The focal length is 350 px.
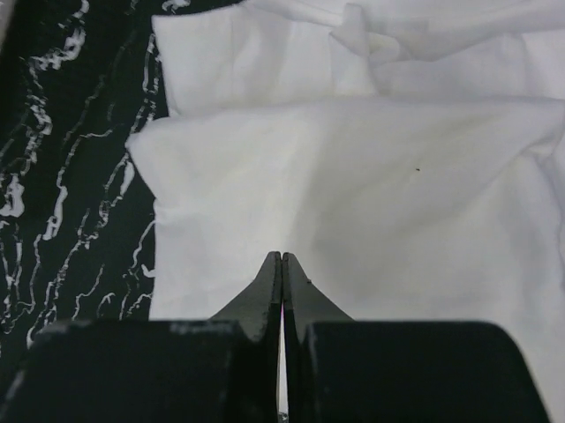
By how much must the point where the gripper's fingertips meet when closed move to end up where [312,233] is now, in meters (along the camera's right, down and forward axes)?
(0.016, -0.010, 0.032)

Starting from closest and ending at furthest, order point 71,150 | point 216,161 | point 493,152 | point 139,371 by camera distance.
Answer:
point 139,371
point 493,152
point 216,161
point 71,150

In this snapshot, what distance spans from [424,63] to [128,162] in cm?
22.3

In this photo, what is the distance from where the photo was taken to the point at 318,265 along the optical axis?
0.595 ft

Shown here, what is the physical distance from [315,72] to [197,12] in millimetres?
108

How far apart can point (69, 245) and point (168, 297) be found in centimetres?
12.7

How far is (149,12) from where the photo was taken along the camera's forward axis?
10.40 inches

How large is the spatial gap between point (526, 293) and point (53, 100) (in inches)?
14.52

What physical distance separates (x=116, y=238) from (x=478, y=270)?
0.845 ft

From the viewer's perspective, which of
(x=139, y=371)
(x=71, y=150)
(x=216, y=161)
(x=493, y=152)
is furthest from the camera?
(x=71, y=150)

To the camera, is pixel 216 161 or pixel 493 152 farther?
pixel 216 161

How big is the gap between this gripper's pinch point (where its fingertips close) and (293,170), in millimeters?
55

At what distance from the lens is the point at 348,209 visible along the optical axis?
173mm

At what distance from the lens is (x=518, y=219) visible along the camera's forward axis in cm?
16.0

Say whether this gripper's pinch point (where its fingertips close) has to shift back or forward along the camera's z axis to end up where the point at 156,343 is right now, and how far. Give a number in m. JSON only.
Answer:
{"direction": "back", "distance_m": 0.116}

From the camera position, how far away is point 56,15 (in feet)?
0.961

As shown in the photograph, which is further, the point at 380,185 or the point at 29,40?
the point at 29,40

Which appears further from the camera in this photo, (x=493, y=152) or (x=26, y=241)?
(x=26, y=241)

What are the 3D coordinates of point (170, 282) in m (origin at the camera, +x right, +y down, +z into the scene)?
(-0.078, 0.045, 0.233)

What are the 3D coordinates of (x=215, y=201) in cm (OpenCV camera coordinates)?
(-4.4, -0.9, 21.6)

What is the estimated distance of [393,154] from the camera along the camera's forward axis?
0.165 m

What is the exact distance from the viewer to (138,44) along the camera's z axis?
26.8 centimetres

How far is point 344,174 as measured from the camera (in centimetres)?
17.1

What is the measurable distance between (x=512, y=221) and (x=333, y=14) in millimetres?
159

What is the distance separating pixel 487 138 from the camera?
0.524 ft

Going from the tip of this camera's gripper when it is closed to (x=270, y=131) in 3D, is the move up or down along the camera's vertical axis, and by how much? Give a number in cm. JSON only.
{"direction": "up", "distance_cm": 6.4}

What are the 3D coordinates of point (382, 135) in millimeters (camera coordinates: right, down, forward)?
(46, -38, 165)
